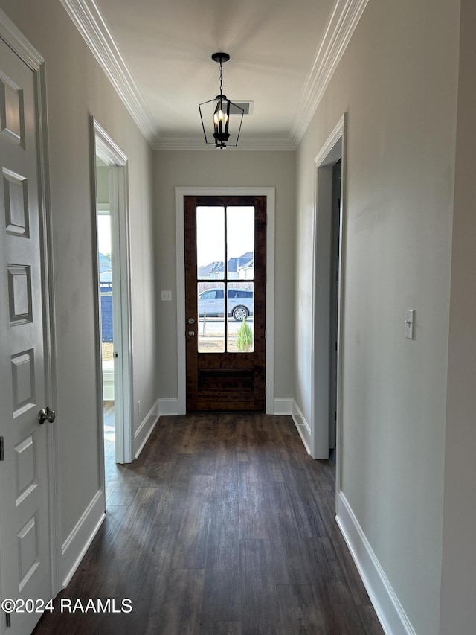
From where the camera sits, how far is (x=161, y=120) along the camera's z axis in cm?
400

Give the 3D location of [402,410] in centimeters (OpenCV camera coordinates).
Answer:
(62, 35, 167)

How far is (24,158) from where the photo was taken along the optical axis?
1.69 metres

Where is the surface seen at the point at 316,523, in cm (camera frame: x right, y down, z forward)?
(46, 121, 260)

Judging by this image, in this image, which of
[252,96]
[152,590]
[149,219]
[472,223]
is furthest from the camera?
[149,219]

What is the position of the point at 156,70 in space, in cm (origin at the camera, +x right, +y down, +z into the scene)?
(-55, -168, 303)

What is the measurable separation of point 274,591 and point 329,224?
2.48 m

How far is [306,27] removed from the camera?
2.49m

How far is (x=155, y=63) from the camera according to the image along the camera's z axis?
293cm

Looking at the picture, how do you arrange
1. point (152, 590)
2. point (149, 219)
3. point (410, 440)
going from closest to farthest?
point (410, 440) → point (152, 590) → point (149, 219)

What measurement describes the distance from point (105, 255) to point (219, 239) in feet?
5.12

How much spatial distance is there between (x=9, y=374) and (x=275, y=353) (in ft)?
11.1

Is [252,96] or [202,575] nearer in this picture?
[202,575]

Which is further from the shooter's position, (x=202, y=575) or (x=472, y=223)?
(x=202, y=575)

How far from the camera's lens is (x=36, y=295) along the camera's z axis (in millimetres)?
1810

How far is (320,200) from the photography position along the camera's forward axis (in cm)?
343

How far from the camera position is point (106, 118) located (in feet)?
9.36

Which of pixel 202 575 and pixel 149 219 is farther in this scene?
pixel 149 219

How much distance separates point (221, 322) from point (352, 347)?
8.18 feet

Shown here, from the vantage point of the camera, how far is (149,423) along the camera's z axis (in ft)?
13.8

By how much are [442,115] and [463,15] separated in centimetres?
25

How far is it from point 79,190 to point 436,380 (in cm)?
194

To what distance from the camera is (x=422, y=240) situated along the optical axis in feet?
4.94
